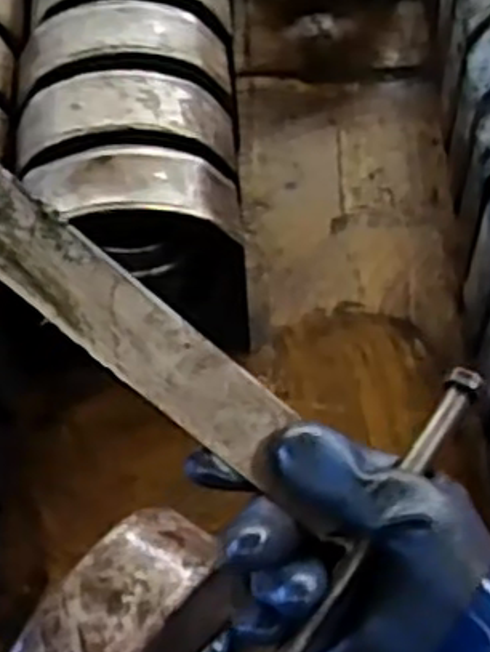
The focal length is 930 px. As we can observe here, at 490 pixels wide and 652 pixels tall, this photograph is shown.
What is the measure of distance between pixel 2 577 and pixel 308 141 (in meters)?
0.675

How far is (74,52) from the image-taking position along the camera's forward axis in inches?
38.98

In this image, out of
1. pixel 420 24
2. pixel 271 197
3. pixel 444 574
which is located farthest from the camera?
pixel 420 24

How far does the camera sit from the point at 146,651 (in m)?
0.618

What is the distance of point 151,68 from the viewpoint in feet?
3.194

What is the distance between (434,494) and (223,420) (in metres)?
0.089

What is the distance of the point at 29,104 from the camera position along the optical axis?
0.969 meters

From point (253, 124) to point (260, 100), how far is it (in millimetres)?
43

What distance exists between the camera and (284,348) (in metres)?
1.060

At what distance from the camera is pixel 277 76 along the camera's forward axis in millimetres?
1327

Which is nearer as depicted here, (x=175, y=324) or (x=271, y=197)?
(x=175, y=324)

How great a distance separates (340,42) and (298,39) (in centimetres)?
6.0

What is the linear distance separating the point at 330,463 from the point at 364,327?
72.2cm

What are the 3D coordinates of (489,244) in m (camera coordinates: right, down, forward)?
(0.248, -0.081, 0.940)

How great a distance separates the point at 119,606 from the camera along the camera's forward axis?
0.634m

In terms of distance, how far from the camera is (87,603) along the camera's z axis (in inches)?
25.02

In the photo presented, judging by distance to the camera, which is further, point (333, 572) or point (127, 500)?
point (127, 500)

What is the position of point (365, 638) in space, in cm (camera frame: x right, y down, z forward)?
(4.9, 12.7, 36.4)

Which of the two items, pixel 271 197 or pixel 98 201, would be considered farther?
pixel 271 197

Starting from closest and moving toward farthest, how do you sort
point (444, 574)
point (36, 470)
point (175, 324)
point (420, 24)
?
point (444, 574)
point (175, 324)
point (36, 470)
point (420, 24)

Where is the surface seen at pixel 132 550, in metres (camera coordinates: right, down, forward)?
(-0.082, 0.163, 0.662)

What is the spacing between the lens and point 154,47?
989mm

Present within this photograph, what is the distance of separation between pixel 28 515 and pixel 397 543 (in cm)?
66.2
